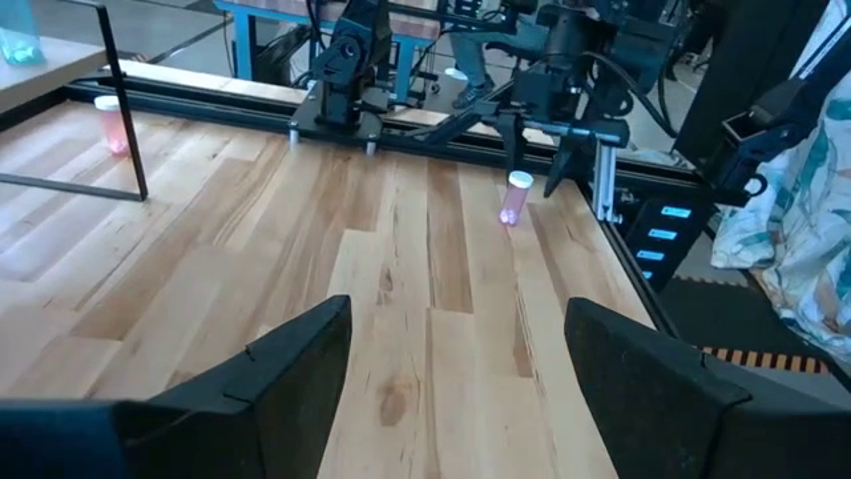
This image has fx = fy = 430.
To bring the tool in line with the pink bottle at (521, 180), nudge it right.
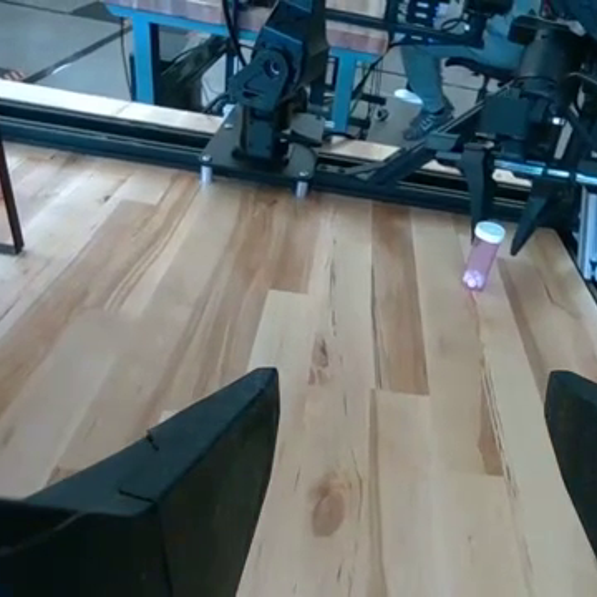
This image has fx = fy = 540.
To bring the tool in line with the pink bottle at (488, 241), nudge it right.
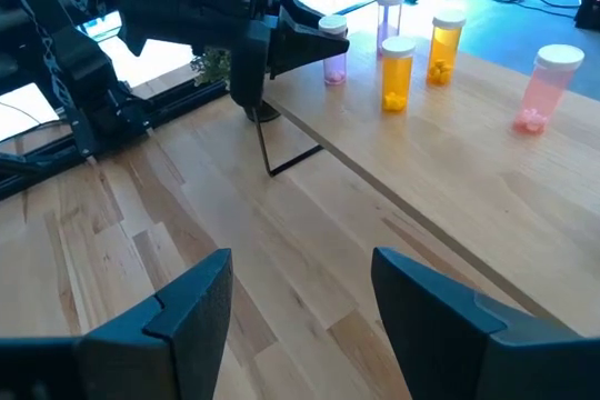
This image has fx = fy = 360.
To bring the tool in line with the white-capped pink medicine bottle at (559, 57), nudge it right.
